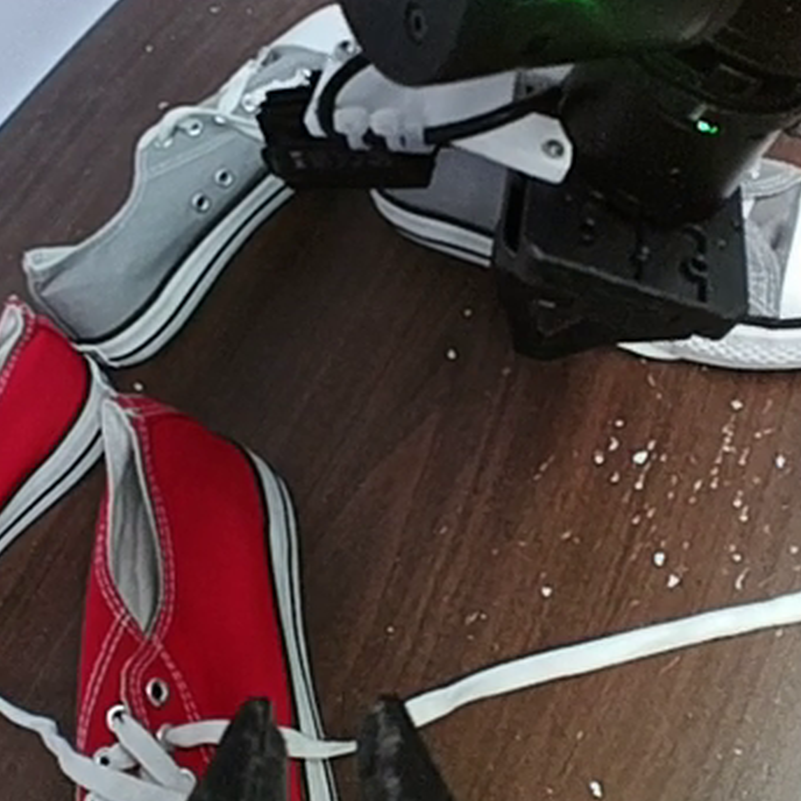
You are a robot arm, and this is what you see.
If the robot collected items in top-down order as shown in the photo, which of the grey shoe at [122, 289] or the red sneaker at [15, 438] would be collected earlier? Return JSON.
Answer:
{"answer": "the grey shoe"}
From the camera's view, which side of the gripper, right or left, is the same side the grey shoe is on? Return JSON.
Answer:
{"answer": "left"}
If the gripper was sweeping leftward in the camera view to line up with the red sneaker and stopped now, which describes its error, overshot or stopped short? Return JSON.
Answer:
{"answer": "stopped short"}
